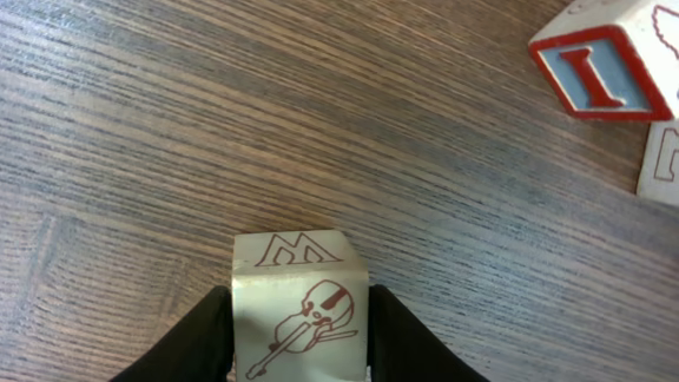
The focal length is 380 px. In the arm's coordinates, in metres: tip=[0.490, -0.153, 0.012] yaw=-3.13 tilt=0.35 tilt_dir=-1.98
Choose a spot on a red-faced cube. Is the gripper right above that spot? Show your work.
Red-faced cube: at (604, 51)
Going straight down, the gripper lands at: (299, 306)
Offset right in the image ≈ 0.073 m
Offset up in the image ≈ 0.063 m
Image right, in the arm's axes = (cos(yaw), sin(yaw)) = (cos(-3.13), sin(-3.13)) = (-1.000, -0.012)
Image up, in the arm's axes = (-sin(yaw), cos(yaw)) = (0.012, -1.000)
Move = offset right × image right + offset up × image up = 0.073 × (-1.000, -0.012) + 0.063 × (0.012, -1.000) = (-0.072, -0.064) m
Target = tip + move = (0.490, -0.153) + (-0.072, -0.064) = (0.418, -0.217) m
Length of the move = √((-0.072)² + (-0.064)²) = 0.096 m
Lined up (within 0.02 m)? 0.096 ≥ 0.02, so no
